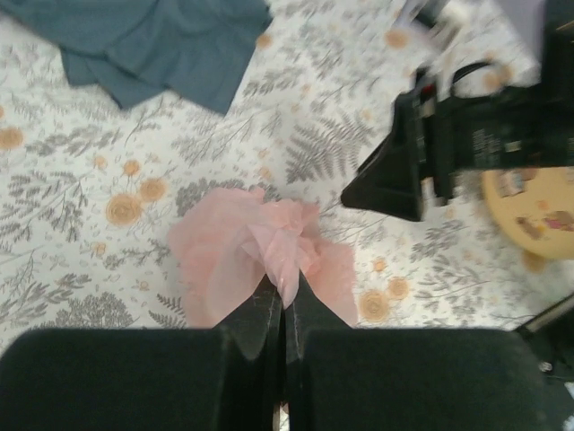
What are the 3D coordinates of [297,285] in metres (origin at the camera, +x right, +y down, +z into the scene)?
(0.003, 0.021, 0.118)

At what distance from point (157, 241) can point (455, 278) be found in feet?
1.26

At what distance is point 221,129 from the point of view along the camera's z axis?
513mm

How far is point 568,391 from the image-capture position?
1.597ft

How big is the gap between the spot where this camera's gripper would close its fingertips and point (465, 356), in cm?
11.8

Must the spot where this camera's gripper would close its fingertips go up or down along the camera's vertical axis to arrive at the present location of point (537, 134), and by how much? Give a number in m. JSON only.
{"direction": "up", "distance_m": 0.075}

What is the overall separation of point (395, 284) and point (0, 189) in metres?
0.48

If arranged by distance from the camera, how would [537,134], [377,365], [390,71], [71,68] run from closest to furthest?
[377,365]
[537,134]
[71,68]
[390,71]

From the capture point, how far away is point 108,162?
0.47m

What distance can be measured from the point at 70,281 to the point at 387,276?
1.221ft

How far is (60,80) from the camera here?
49.1 cm

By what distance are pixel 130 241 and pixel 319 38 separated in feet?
1.35

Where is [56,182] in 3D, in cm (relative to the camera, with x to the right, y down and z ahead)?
(-26.9, -3.8, 45.0)

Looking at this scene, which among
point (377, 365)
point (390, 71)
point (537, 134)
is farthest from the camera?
point (390, 71)

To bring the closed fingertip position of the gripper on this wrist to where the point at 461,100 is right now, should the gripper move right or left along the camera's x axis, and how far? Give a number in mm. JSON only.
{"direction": "right", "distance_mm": 126}

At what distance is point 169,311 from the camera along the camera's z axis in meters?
0.43

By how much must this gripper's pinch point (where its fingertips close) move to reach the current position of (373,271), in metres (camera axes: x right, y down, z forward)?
(0.111, 0.052, 0.343)

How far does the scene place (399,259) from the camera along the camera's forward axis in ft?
1.65

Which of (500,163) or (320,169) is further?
(320,169)

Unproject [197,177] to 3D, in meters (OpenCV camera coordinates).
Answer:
(-0.112, -0.048, 0.486)

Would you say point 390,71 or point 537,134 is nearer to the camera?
point 537,134

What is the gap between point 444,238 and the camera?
20.76 inches

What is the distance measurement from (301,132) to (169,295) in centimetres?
27.6

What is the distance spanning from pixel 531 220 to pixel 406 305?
0.633 ft

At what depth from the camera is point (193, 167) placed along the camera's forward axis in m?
0.49

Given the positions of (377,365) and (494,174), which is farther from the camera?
(494,174)

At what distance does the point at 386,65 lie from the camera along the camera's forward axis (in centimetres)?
60.5
